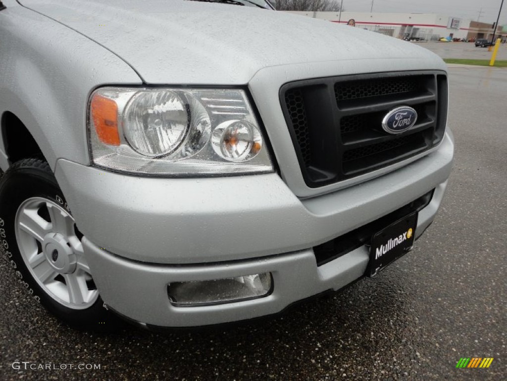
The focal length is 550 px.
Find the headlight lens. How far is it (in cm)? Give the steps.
Position in the image: (175, 131)
Edge pixels: (90, 124), (263, 139)
Apparent span = √((263 - 90)² + (139 - 124)²) = 174 px
Physical span ≈ 43.4 cm
Depth = focal length · physical span / apparent span = 550 · 43.4 / 174 = 137.2 cm
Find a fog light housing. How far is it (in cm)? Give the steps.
Position in the image: (220, 290)
Edge pixels: (168, 295), (272, 284)
Apparent span = √((272 - 168)² + (295 - 284)²) = 105 px
Physical span ≈ 27.8 cm
Depth = focal length · physical span / apparent span = 550 · 27.8 / 105 = 145.6 cm
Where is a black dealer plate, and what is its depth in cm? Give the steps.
Position in the image: (391, 243)
Edge pixels: (365, 274), (417, 212)
Apparent span = √((417 - 365)² + (274 - 212)²) = 81 px
Physical span ≈ 25.6 cm
Depth = focal length · physical span / apparent span = 550 · 25.6 / 81 = 173.8 cm
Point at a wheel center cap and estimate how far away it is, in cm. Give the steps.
Position in the image: (59, 253)
Edge pixels: (47, 233), (71, 273)
Apparent span = √((71 - 47)² + (273 - 233)²) = 47 px
Physical span ≈ 13.8 cm
Depth = focal length · physical span / apparent span = 550 · 13.8 / 47 = 161.5 cm
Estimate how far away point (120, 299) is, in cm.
142.5
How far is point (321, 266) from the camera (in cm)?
154.0
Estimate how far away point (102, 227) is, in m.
1.338
